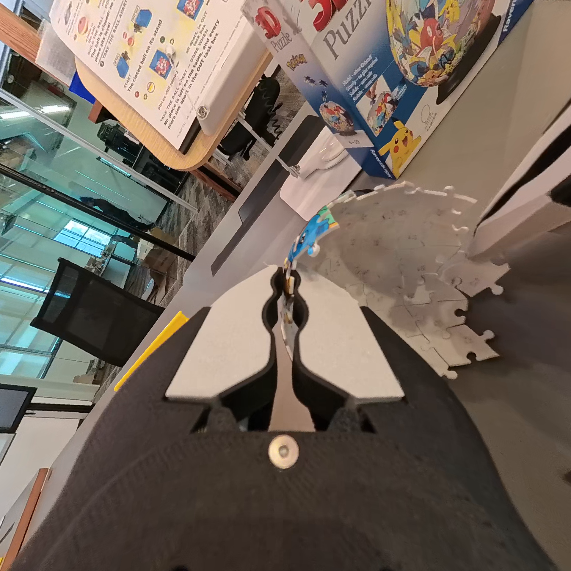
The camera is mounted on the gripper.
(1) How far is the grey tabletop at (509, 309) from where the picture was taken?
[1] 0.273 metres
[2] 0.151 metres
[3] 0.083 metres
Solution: 2
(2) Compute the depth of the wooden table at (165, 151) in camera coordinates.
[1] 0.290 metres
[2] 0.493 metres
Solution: 1
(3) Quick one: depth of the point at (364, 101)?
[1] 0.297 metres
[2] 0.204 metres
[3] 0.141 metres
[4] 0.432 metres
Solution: 2
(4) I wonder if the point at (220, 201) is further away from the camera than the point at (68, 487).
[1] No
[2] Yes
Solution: 2
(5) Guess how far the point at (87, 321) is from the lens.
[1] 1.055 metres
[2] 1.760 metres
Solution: 1
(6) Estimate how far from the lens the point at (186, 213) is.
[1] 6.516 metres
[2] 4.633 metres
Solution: 2
